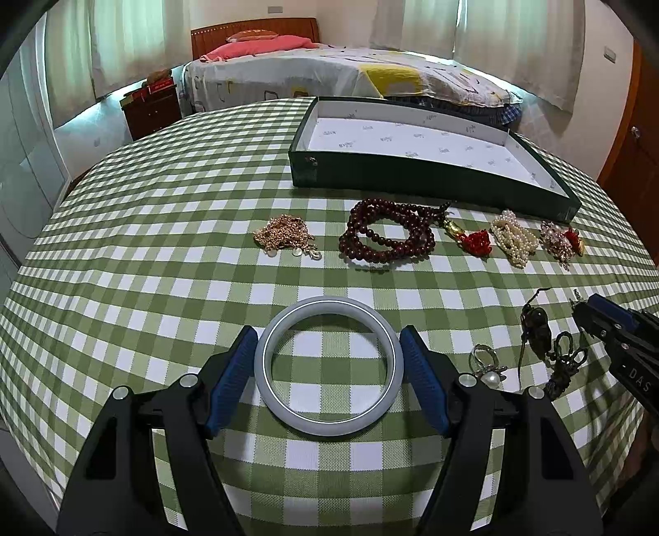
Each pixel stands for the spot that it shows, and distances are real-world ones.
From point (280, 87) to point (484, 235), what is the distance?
789 mm

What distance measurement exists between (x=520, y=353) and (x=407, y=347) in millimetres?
85

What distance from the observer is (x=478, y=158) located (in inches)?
10.86

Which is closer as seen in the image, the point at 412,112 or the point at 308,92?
the point at 412,112

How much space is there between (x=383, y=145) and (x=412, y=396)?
0.267m

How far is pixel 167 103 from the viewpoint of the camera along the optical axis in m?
1.341

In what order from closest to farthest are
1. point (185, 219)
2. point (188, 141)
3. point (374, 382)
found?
point (374, 382) < point (185, 219) < point (188, 141)

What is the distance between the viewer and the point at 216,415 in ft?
0.201

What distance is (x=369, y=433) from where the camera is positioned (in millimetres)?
96

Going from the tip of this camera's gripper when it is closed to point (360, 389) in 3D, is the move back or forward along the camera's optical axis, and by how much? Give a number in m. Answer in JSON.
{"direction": "back", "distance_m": 0.020}

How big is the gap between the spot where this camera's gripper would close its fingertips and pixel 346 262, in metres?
0.049

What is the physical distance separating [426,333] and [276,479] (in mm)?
107

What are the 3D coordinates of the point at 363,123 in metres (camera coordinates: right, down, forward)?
(0.048, -0.205, 0.322)

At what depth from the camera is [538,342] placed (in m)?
0.116

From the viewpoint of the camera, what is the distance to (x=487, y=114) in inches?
34.53

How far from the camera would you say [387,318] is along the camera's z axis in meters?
0.135

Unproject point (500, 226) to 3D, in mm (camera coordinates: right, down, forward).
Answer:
(145, -33, 179)

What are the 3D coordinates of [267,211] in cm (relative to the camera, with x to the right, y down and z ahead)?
(-4.9, -4.3, 19.3)

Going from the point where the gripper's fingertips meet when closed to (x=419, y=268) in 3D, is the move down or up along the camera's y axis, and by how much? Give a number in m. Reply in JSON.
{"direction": "up", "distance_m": 0.033}

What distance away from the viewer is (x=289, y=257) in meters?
0.162

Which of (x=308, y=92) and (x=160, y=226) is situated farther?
(x=308, y=92)

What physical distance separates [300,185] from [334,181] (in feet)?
0.096

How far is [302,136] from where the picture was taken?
0.760ft

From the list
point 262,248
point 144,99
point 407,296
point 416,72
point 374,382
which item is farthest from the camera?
point 144,99

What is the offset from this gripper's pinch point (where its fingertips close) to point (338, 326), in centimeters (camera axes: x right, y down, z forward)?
(0.5, -0.3, 0.2)

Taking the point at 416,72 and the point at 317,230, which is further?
the point at 416,72
